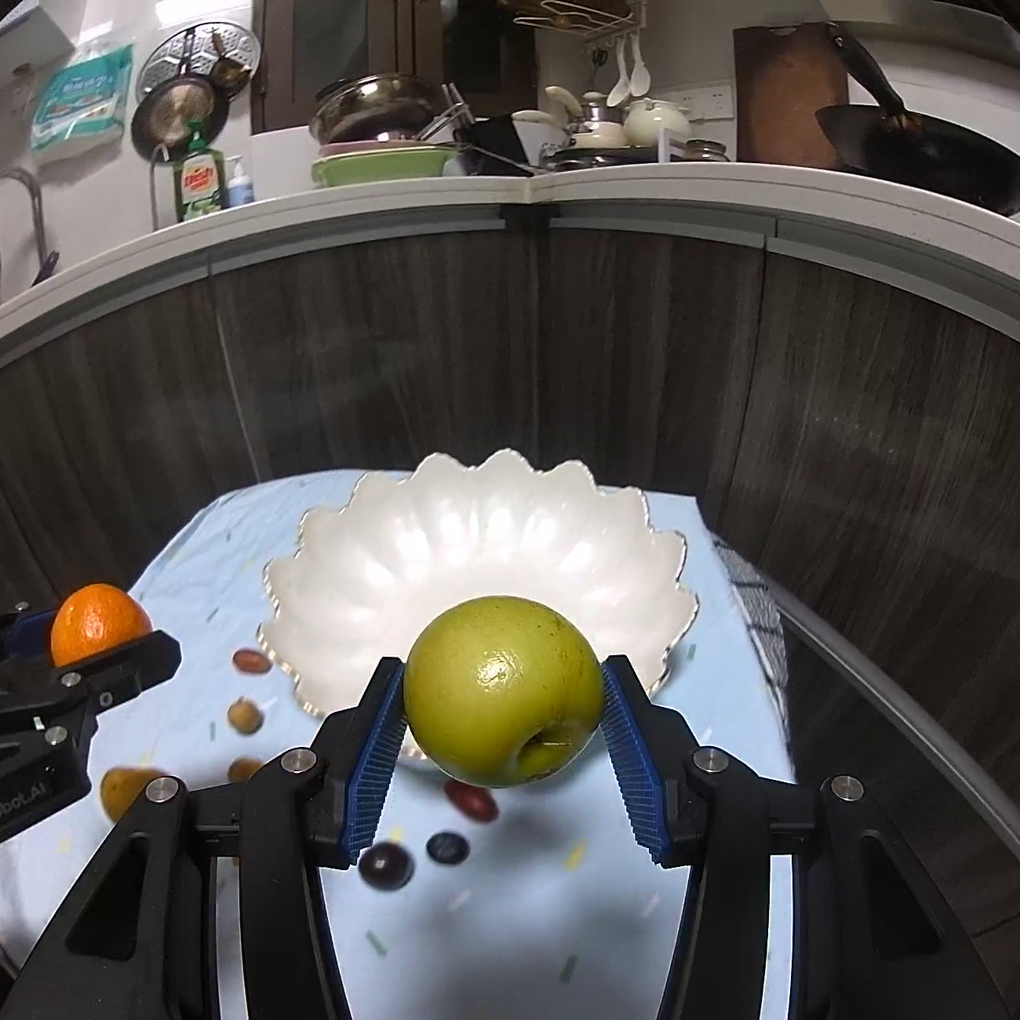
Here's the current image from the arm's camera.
(1) Depth-wise, which is further back, the mandarin or the green apple?
Solution: the mandarin
(2) the green apple how wide
Solution: 0.045 meters
(3) Please identify which of the blueberry and the dark wood panel is nearest the camera.
Solution: the blueberry
(4) Which has the larger depth value, the kitchen counter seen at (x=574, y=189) or the red date?
Solution: the kitchen counter
